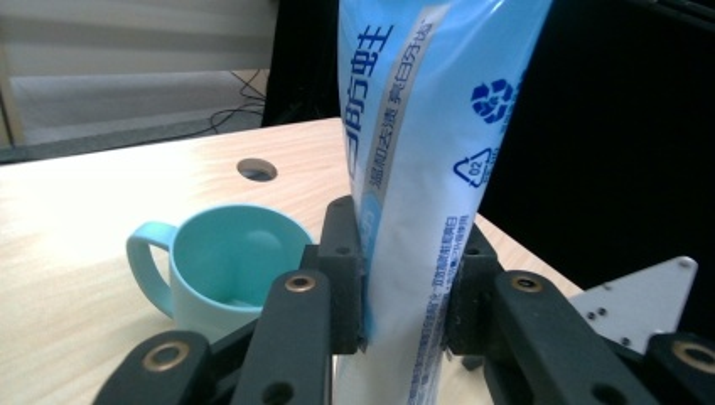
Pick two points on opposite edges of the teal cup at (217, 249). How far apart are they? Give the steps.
Actual size ≈ 10.0 cm
Endpoints: (162, 310), (258, 206)
Apparent size = √((258 - 162)² + (310 - 206)²) = 142 px
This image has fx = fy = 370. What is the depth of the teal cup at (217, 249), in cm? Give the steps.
Depth = focal length × actual size / apparent size = 370 × 10.0 / 142 = 26.1 cm
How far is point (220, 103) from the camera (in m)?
1.883
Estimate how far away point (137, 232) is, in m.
0.221
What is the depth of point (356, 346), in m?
0.082
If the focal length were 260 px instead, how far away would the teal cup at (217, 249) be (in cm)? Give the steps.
Depth = focal length × actual size / apparent size = 260 × 10.0 / 142 = 18.3 cm
